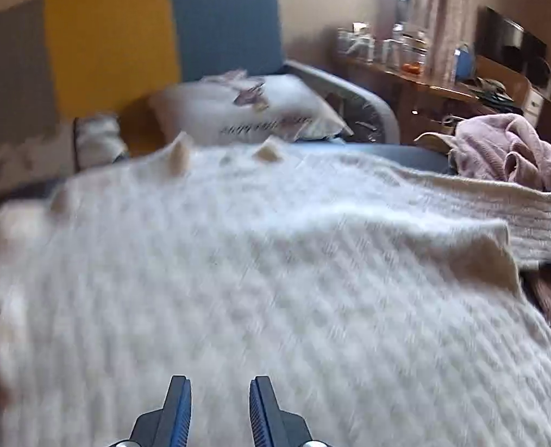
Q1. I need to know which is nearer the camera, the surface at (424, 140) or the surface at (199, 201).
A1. the surface at (199, 201)

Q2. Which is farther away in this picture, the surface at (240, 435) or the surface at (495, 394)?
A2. the surface at (495, 394)

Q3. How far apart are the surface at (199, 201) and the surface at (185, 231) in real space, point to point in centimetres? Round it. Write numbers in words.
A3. five centimetres

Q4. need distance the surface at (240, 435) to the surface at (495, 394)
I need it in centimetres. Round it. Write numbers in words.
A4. seventeen centimetres

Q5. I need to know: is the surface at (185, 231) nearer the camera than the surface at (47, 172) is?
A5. yep

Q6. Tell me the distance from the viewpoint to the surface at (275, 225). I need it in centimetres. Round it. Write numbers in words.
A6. twenty-eight centimetres

